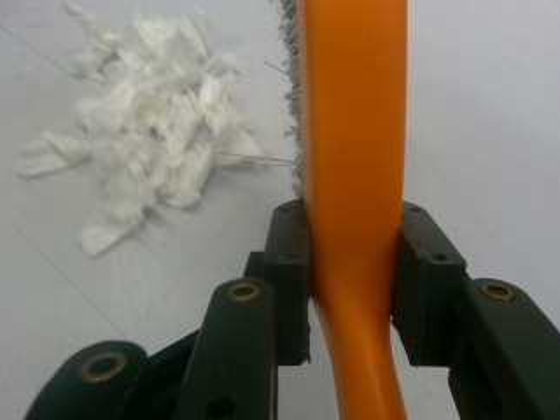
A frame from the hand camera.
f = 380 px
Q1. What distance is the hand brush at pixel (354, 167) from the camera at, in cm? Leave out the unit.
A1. 8.2

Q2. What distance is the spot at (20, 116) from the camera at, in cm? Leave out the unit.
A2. 26.2

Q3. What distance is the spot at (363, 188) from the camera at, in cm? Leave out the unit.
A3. 8.3

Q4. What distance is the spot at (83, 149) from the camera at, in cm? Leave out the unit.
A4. 24.2

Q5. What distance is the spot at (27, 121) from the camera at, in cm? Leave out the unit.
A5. 25.9

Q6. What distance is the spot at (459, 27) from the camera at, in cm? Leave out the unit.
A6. 27.0

